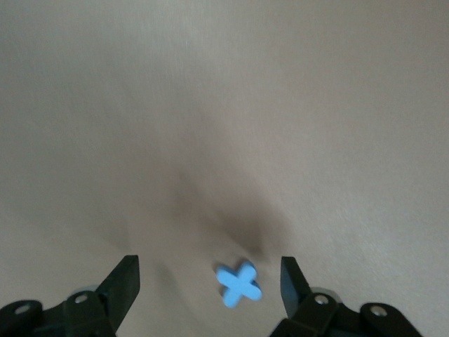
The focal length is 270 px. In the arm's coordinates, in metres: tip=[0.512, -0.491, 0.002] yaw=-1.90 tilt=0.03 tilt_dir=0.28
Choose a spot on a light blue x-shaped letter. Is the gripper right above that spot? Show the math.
Light blue x-shaped letter: at (238, 284)
Where the gripper would land: (210, 268)
Error right in the image ~ 0.017 m
Error up in the image ~ -0.008 m
Image right, in the arm's axes = (cos(yaw), sin(yaw)) = (cos(-1.90), sin(-1.90)) = (-0.323, -0.946)
Image up, in the arm's axes = (-sin(yaw), cos(yaw)) = (0.946, -0.323)
Move = error right * image right + error up * image up = 0.017 * (-0.323, -0.946) + (-0.008) * (0.946, -0.323) = (-0.013, -0.013) m
Target = tip + move = (0.512, -0.491) + (-0.013, -0.013) = (0.499, -0.504) m
Distance to move = sqrt((-0.013)**2 + (-0.013)**2) = 0.018 m
Lined up (within 0.02 m)? 0.018 < 0.02, so yes
